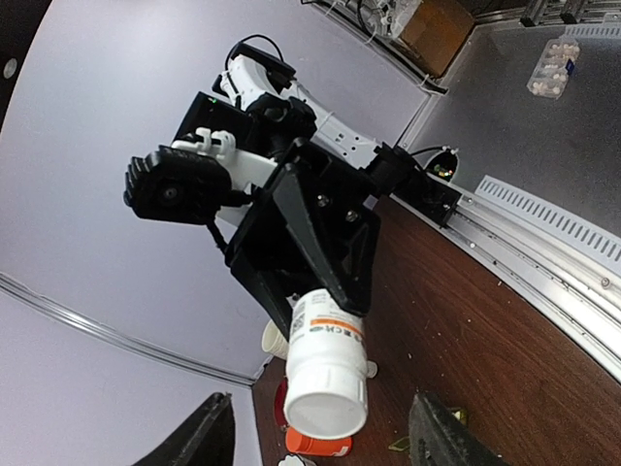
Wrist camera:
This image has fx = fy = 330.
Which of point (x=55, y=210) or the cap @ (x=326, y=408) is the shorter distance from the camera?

Looks like the cap @ (x=326, y=408).

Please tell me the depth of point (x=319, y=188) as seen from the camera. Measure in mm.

Its depth is about 176mm.

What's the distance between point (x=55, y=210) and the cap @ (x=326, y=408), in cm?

Around 87.7cm, point to point.

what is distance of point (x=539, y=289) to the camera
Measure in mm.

Maybe 346mm.

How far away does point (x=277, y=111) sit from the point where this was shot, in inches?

The camera is 11.7in from point (x=277, y=111).

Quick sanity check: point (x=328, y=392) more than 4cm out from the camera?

yes

